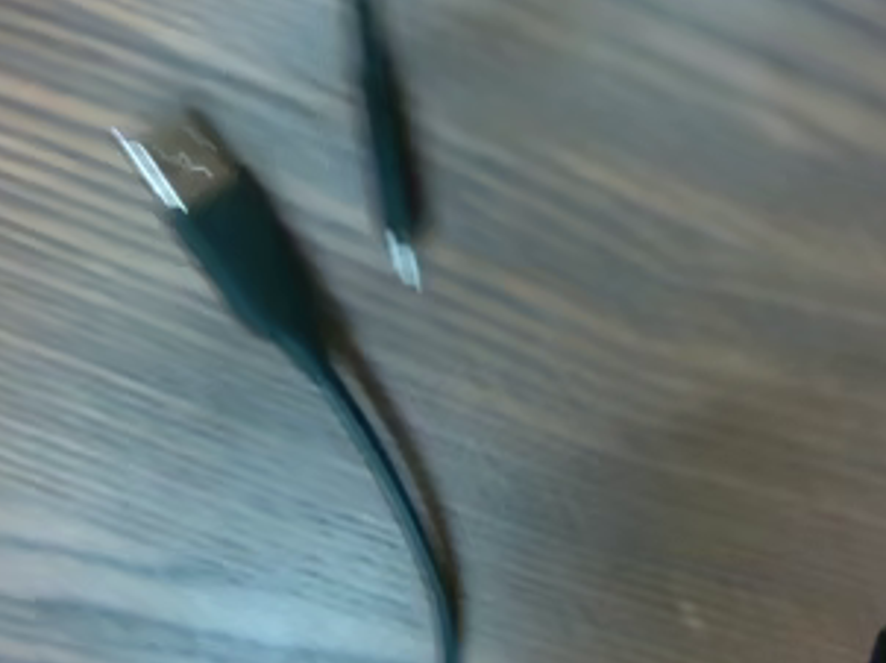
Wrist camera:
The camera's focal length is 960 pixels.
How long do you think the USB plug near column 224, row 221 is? 4.9 cm
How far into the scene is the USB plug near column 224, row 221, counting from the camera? 15.9 cm
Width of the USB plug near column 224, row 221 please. 1.6 cm
